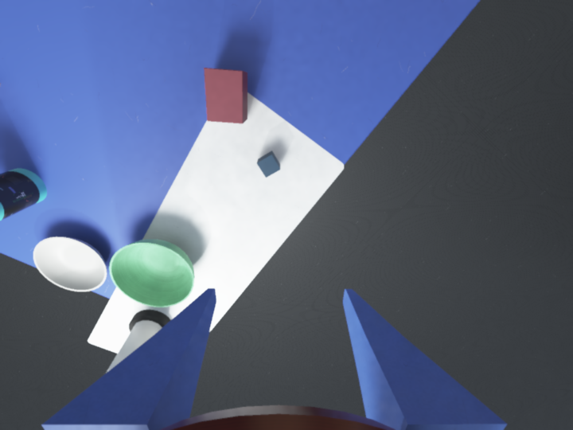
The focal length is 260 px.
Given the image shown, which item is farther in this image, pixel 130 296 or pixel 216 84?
pixel 130 296

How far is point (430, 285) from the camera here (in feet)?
5.182

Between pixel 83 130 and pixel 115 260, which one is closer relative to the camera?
pixel 83 130

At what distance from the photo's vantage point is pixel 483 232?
141.5cm

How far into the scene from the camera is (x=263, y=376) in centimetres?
194.8

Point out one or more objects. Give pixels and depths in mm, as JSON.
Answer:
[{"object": "block", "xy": [269, 164], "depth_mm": 405}, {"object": "bowl", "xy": [153, 272], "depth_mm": 522}]

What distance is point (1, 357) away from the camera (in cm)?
178.3

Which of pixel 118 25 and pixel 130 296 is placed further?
pixel 130 296

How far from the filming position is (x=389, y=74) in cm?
37.7

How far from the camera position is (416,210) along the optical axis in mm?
1345

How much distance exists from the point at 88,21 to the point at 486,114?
1407mm

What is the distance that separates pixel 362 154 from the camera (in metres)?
1.207

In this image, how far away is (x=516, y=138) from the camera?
1.188 metres

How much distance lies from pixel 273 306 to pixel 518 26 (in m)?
1.745

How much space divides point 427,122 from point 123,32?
1.177m

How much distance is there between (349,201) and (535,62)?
3.023 ft

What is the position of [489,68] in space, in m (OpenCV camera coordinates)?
(0.833, -0.601, 1.058)

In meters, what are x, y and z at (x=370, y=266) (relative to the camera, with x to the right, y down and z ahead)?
(0.489, 0.299, 1.503)
